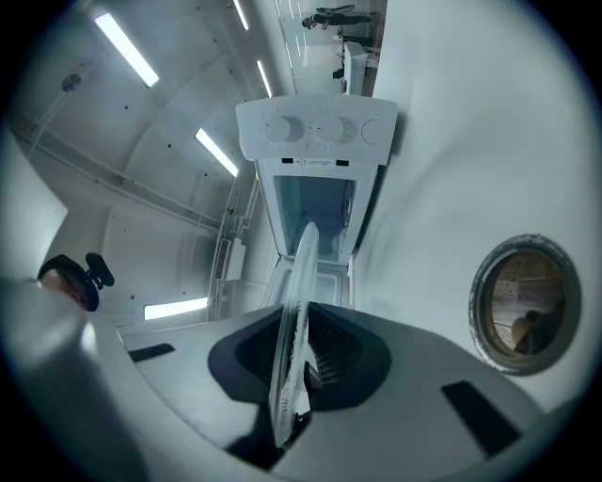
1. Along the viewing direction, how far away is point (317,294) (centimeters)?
39.5 centimeters.
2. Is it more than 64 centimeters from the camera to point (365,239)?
No.
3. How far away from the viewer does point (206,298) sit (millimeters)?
2150 millimeters.
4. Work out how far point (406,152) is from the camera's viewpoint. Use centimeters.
15.2 centimeters.
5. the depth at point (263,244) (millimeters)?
3369 millimeters.
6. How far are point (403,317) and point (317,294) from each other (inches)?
11.2 inches.
